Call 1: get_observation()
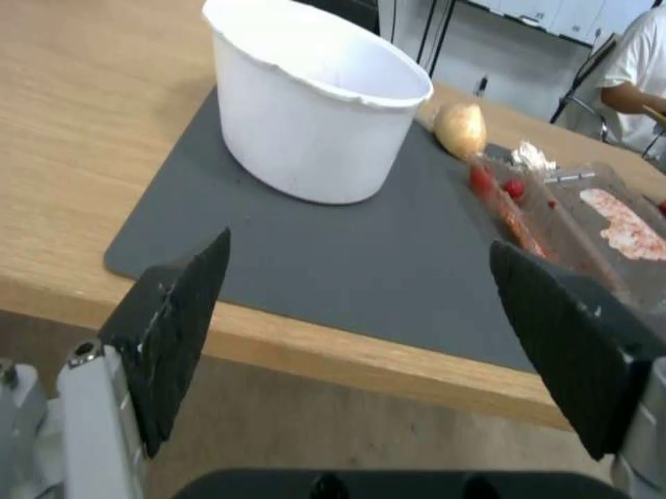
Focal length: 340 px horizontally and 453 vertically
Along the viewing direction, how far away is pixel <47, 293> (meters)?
roughly 0.20 m
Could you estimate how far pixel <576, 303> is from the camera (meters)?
roughly 0.09 m
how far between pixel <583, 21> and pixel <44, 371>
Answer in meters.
roughly 3.64 m
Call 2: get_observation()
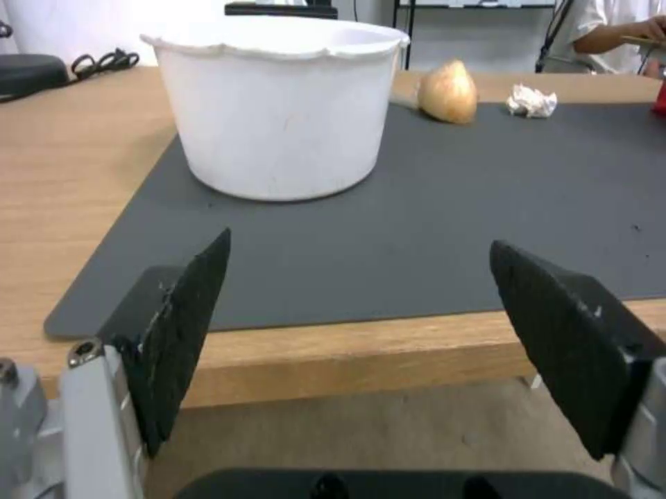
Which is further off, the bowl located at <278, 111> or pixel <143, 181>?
pixel <143, 181>
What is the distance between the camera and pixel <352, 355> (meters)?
roughly 0.18 m
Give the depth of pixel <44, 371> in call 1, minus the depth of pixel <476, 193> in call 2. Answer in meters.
0.65 m
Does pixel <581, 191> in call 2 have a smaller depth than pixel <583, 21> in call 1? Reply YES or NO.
YES
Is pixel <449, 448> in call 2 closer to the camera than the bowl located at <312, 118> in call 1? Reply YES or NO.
NO
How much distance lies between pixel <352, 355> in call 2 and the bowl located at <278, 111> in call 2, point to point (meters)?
roughly 0.13 m
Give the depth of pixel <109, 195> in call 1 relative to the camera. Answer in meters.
roughly 0.26 m
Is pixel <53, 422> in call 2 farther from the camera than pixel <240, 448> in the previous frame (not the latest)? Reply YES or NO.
NO
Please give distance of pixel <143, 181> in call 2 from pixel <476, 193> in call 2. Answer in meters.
roughly 0.29 m
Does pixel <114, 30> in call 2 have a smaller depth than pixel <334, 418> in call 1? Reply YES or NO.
YES
